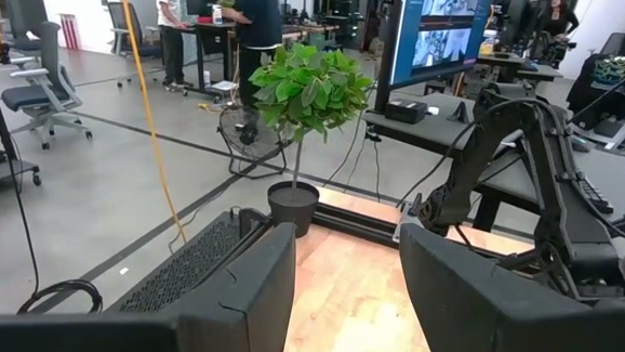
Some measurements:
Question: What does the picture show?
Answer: A robot gripper's view of a leafy potted plant at the edge of a wooden work surface, with a black robot arm to the right and a busy office or lab behind.

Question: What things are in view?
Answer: A potted plant, a wooden tabletop, a black robot arm, a floor fan, a monitor, office chairs, desks, cables and some people are in view.

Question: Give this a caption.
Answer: Potted plant on a robot lab workbench

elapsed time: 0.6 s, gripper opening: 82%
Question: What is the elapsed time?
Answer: The elapsed time is 0.6 s.

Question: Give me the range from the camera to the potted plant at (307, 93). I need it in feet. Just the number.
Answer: 2.0

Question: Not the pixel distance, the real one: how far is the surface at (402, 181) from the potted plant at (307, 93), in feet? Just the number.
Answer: 8.4

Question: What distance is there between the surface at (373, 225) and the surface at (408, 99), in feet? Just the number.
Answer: 2.0

